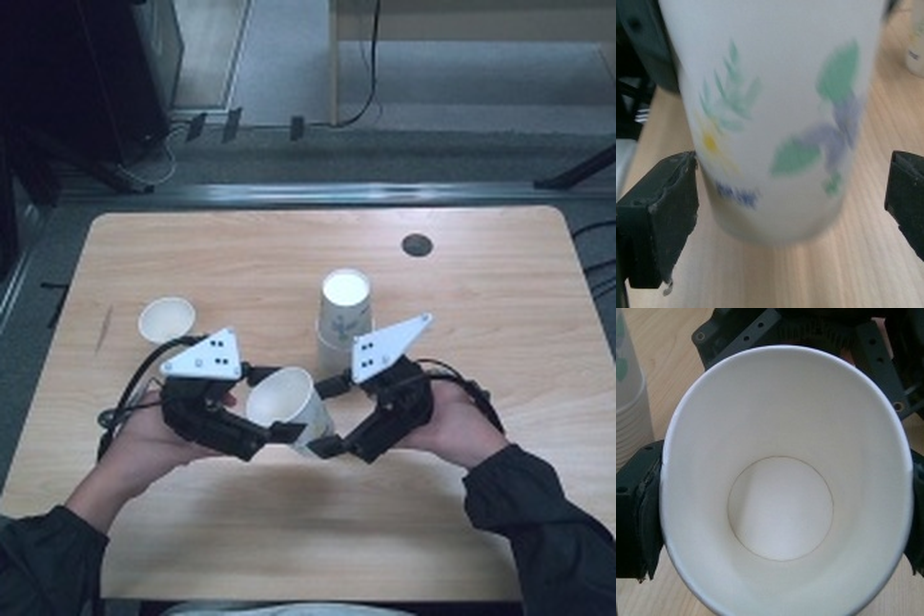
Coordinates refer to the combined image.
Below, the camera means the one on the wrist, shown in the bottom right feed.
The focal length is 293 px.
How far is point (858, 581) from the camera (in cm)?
7.6
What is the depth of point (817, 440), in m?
0.115
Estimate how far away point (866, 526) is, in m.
0.090
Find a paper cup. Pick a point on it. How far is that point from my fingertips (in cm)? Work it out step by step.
Where the fingertips would meet: at (768, 460), depth: about 11.2 cm
Paper cup: at (787, 480), depth: about 13.5 cm
Ahead = object depth - fingertip depth = 13.5 - 11.2 = 2.3 cm
Right of the fingertips: about 1.1 cm
Down from the fingertips: about 1.0 cm
Straight-line distance = sqrt(ahead^2 + right^2 + down^2) = sqrt(2.3^2 + 1.1^2 + 1.0^2) = 2.7 cm
